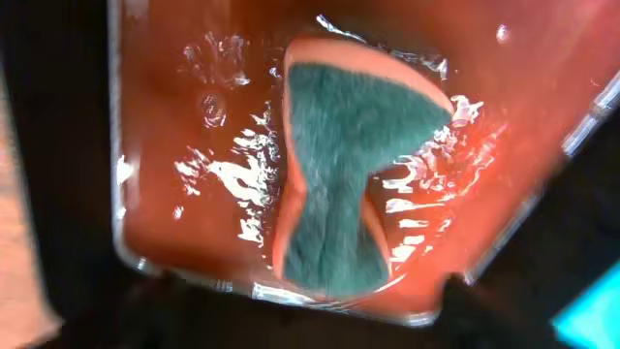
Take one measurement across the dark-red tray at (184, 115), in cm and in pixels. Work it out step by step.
Physical size ≈ 18.3 cm
Opposite edges: (112, 163), (557, 163)
Apparent size = 557 - 112 = 445 px
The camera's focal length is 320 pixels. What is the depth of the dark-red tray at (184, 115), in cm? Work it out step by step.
Distance from the camera = focal length * physical size / apparent size = 320 * 18.3 / 445 = 13.2 cm
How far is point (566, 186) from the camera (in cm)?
12.9
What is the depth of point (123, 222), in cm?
14.4
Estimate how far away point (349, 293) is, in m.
0.128
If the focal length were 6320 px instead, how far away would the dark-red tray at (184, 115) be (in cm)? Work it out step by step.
Distance from the camera = focal length * physical size / apparent size = 6320 * 18.3 / 445 = 259.9 cm
